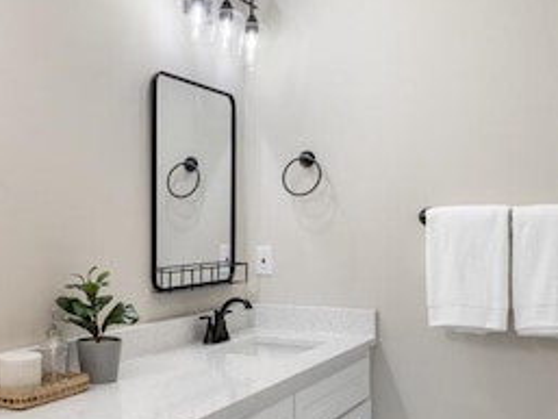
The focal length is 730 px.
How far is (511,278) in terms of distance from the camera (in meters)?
2.51

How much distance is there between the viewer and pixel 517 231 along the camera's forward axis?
249 cm

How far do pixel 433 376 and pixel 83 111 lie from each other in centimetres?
156

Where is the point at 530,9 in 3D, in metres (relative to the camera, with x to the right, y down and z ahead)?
(0.83, -0.66, 2.66)

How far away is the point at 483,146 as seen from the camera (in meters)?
2.68

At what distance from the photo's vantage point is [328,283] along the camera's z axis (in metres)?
2.88

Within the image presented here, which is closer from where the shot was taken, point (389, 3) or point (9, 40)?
point (9, 40)

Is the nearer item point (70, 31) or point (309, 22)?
point (70, 31)

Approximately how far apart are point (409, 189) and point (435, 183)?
94 millimetres

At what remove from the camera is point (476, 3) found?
8.95 ft

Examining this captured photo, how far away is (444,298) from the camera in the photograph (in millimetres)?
2548

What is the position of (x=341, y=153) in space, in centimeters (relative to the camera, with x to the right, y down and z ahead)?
(23, -21, 288)

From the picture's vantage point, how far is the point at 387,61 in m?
2.84

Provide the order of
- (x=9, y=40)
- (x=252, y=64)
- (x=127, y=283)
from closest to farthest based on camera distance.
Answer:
(x=9, y=40), (x=127, y=283), (x=252, y=64)

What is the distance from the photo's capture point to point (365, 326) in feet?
9.16

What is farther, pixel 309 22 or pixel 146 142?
pixel 309 22

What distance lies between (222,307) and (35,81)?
1.19 meters

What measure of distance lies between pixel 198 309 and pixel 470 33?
137cm

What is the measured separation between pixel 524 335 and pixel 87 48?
1674mm

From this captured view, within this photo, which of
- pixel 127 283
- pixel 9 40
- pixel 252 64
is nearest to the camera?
pixel 9 40

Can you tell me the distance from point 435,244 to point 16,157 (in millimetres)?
1448

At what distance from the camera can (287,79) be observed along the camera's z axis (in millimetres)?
2987

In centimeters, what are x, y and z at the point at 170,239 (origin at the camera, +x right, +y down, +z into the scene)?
(-38, 11, 248)
